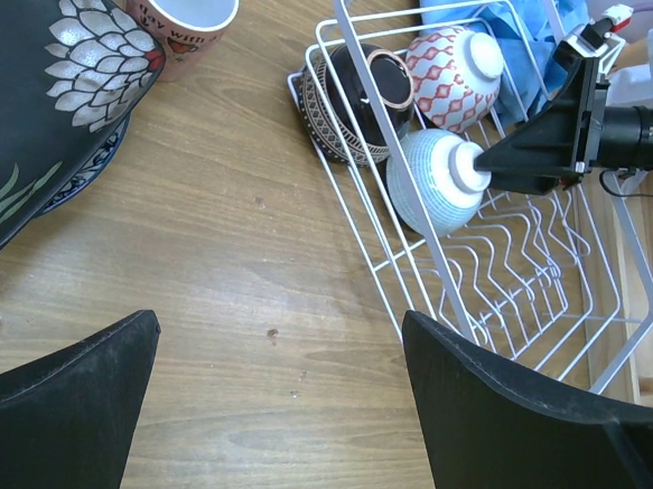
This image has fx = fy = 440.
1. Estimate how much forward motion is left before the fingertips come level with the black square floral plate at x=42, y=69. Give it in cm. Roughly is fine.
Roughly 17 centimeters
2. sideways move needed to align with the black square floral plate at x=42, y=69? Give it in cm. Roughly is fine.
Left 14 centimeters
